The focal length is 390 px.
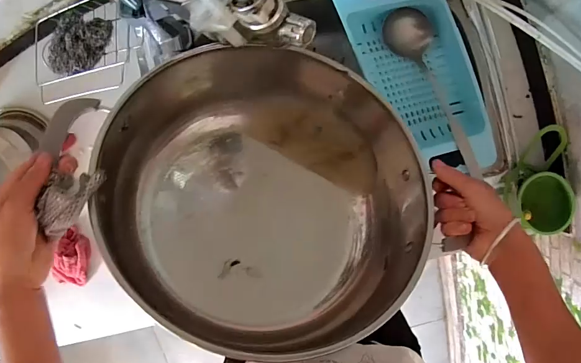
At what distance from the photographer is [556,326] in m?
0.28

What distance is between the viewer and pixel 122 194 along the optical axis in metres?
0.37

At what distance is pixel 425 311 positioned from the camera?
1463 mm

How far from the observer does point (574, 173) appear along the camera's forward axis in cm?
51.8

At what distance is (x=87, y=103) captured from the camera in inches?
13.04

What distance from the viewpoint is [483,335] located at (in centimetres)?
105.6

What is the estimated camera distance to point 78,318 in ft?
2.10

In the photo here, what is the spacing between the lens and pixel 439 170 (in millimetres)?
400
